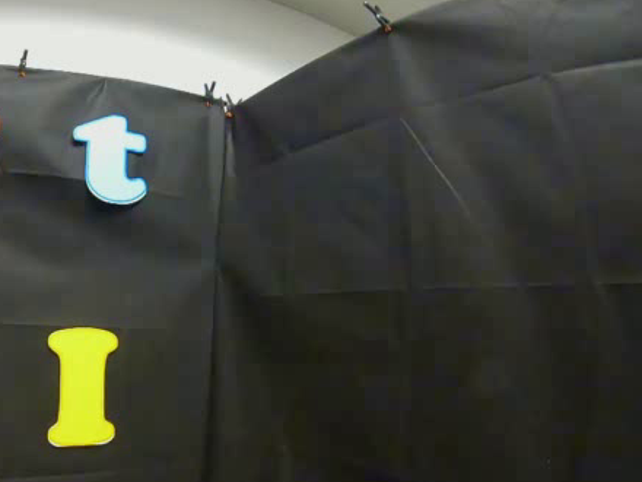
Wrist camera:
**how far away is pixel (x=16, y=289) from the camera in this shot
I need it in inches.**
29.2 in.

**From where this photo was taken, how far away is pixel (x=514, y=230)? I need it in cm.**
59.1 cm.

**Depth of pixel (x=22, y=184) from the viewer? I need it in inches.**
31.1 in.

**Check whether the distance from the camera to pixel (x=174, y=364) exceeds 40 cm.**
Yes.

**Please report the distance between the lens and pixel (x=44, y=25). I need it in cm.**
101.9 cm.

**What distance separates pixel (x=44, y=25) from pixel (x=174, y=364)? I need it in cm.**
109.2 cm.

